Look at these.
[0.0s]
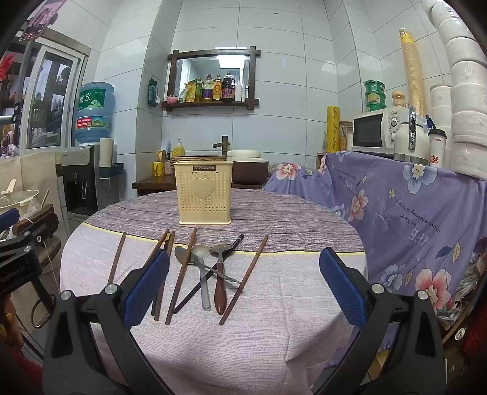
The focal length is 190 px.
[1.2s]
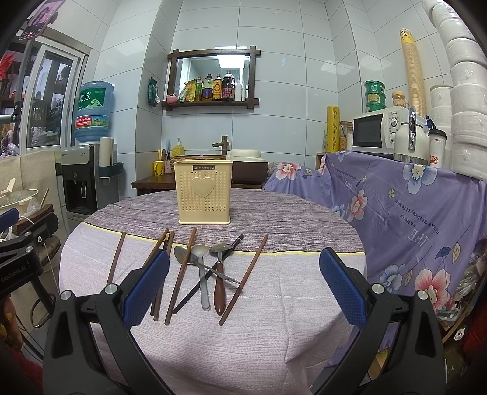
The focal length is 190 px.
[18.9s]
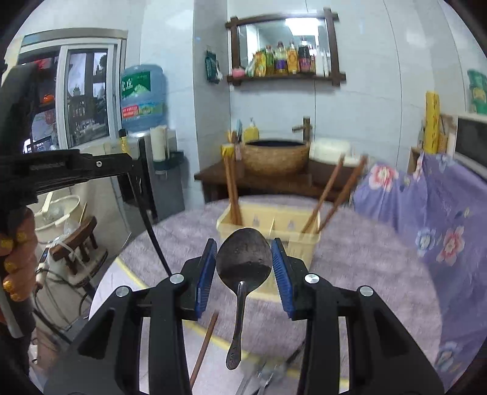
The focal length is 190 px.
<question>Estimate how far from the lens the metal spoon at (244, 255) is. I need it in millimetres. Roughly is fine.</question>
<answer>113 millimetres</answer>
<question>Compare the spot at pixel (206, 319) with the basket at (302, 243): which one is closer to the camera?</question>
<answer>the basket at (302, 243)</answer>
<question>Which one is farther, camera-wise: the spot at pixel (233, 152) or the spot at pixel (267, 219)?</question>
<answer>the spot at pixel (233, 152)</answer>
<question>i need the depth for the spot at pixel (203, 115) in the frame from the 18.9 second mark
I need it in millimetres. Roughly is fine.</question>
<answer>994 millimetres</answer>
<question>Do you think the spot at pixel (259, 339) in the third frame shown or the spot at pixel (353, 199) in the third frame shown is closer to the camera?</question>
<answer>the spot at pixel (259, 339) in the third frame shown</answer>
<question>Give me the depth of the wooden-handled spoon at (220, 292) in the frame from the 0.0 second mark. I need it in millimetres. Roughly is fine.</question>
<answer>222 millimetres</answer>
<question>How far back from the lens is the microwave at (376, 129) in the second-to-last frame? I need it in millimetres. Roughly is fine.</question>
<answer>785 millimetres</answer>
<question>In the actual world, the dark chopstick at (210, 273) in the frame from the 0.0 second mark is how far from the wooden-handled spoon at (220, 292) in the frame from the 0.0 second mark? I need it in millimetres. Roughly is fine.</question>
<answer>55 millimetres</answer>
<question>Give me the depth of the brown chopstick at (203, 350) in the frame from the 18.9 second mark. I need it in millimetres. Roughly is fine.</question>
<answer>208 millimetres</answer>
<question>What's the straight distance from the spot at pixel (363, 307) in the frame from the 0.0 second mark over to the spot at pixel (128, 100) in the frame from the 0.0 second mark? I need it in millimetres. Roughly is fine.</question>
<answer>1397 millimetres</answer>
